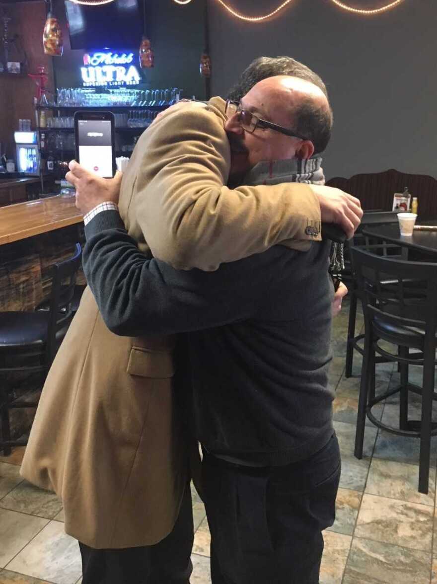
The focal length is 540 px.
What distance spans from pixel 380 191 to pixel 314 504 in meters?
4.89

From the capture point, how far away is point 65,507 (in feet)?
3.74

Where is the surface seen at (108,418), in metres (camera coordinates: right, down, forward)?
(-0.22, 0.26, 1.09)

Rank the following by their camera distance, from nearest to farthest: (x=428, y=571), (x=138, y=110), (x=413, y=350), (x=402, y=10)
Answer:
(x=428, y=571), (x=413, y=350), (x=402, y=10), (x=138, y=110)

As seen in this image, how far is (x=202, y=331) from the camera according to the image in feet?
3.52

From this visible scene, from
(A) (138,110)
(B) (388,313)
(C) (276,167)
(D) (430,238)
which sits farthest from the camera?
(A) (138,110)

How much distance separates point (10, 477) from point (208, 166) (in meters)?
2.19

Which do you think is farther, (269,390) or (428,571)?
(428,571)

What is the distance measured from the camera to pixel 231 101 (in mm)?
1008

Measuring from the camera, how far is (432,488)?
2467mm

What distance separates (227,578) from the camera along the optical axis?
1.20m

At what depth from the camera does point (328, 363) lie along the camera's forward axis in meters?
1.18

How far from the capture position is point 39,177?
688 cm

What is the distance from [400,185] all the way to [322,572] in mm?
4348

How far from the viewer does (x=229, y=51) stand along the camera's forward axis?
5.93m

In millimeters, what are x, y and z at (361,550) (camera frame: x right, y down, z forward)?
(552, 1002, 2088)

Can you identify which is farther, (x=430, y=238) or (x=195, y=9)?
(x=195, y=9)

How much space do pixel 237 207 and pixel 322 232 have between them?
0.23 meters

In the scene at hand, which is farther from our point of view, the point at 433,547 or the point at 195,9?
the point at 195,9

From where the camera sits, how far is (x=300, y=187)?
957 millimetres

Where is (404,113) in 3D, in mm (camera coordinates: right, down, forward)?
(1869, -1794, 5422)

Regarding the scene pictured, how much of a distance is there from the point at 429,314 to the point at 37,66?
21.5 feet

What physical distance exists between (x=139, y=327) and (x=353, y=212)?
18.1 inches
